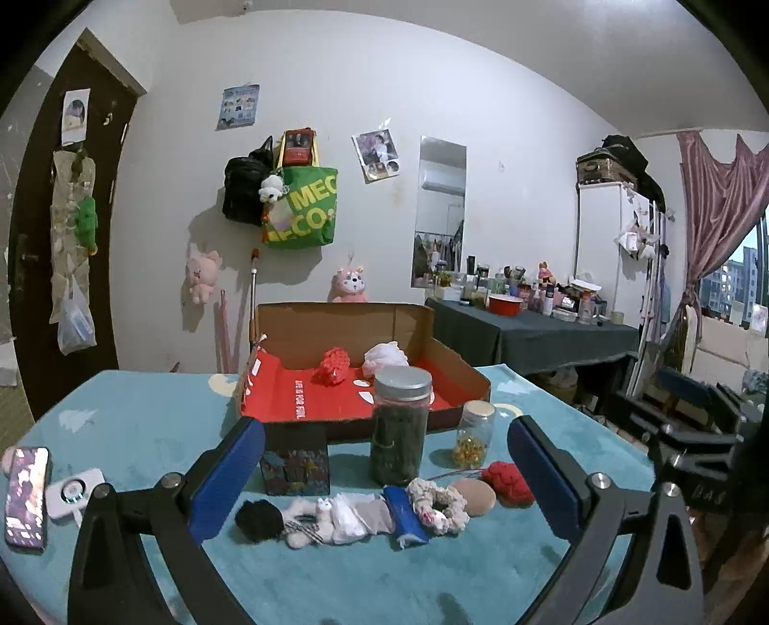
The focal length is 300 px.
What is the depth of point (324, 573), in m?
0.17
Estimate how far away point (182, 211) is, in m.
1.13
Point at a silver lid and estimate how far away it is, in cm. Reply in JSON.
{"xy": [393, 382], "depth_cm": 26.5}
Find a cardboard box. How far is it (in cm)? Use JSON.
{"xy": [276, 391], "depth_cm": 46.4}
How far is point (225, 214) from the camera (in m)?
1.12
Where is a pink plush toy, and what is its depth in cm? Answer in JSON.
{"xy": [201, 265], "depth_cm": 116.9}
